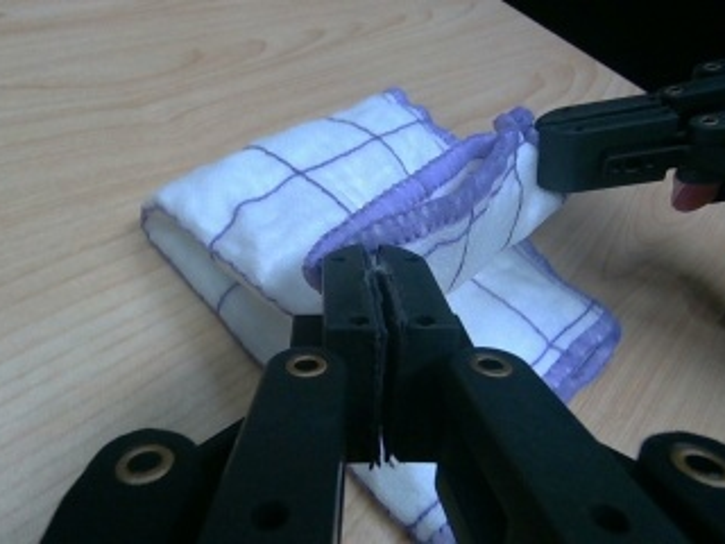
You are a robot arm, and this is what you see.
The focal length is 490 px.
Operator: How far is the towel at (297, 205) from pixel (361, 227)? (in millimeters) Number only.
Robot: 45
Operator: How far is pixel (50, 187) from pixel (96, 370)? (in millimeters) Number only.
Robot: 79
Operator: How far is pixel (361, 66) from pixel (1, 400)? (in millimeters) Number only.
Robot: 254
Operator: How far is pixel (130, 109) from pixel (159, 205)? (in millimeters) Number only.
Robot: 83
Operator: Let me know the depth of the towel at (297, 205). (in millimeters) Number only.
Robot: 165
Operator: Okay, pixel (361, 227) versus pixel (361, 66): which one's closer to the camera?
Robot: pixel (361, 227)
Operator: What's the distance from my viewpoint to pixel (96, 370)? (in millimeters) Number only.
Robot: 138
